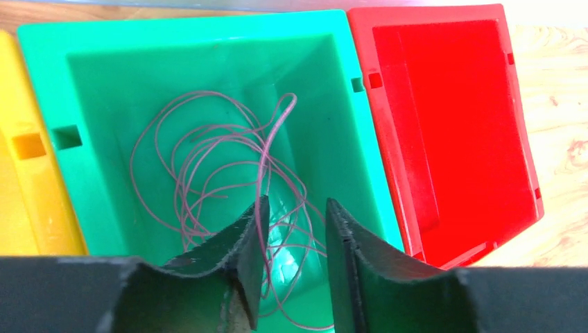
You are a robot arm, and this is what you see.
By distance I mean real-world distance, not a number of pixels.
The straight-line distance between point (571, 50) and point (179, 132) is 46.3 centimetres.
The straight-line distance between point (188, 218) and point (347, 279) is 11.6 centimetres.
The straight-line distance between point (513, 202) and point (138, 218) is 24.1 centimetres.
Comparing point (347, 279) and point (179, 132), the smaller distance from the camera belongs to point (347, 279).
